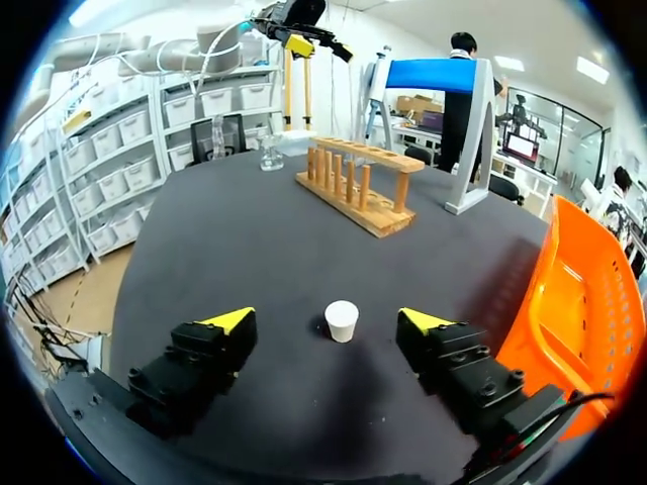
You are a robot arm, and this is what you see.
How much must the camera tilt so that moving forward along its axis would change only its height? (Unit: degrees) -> 54
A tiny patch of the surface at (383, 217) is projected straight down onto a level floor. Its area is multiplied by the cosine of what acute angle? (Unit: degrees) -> 1
